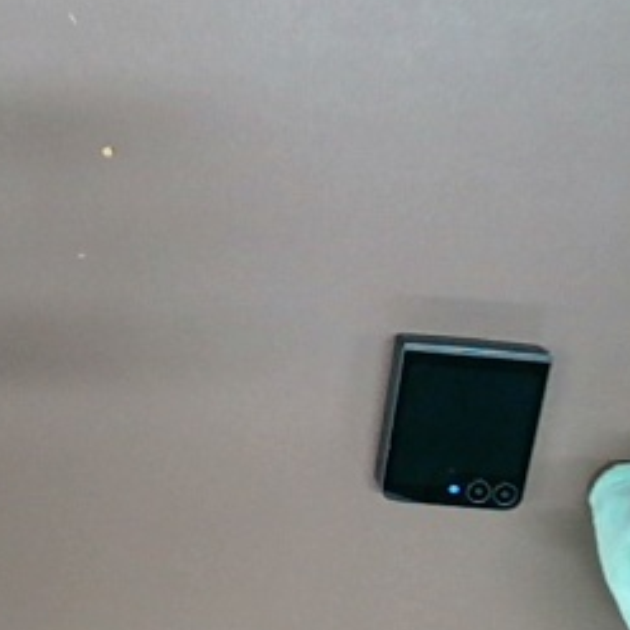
> Within the frame, could more equal-width items be lined up side by side to the left of the phone at [466, 422] than to its right?
yes
> Where would you grab the phone at [466, 422], its left or right side, to pull it out toward the nearest side edge of the image?
right
